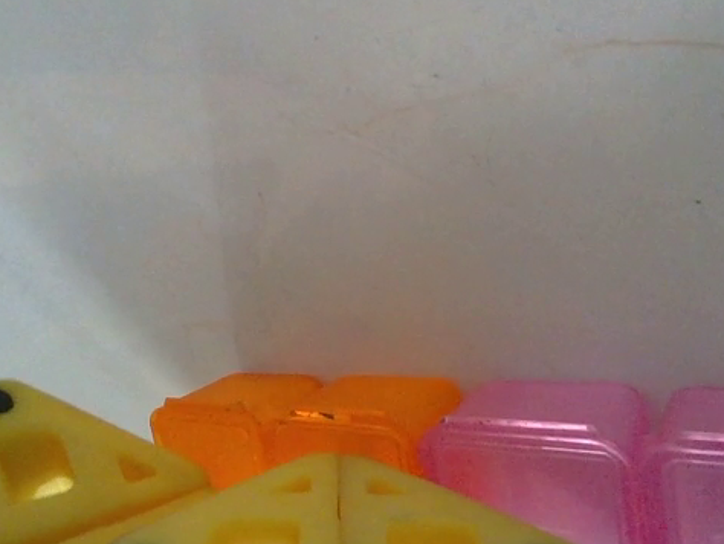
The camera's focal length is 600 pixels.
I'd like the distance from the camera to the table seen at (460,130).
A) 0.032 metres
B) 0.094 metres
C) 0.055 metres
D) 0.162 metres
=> B
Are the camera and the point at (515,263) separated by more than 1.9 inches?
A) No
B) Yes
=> B
